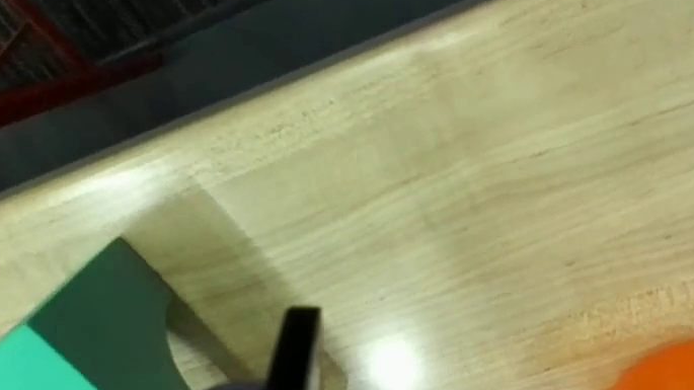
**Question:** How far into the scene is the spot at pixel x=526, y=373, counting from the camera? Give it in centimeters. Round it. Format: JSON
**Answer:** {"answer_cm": 33}

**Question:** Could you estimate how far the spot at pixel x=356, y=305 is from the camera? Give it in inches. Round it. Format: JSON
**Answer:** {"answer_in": 13}

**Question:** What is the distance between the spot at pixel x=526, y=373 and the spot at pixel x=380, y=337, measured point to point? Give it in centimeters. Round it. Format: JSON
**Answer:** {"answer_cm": 7}

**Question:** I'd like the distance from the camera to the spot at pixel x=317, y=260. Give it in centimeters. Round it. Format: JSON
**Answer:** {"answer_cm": 32}

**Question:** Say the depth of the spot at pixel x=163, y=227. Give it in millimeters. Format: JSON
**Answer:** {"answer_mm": 326}

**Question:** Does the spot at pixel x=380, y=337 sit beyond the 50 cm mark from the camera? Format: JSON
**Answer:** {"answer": false}

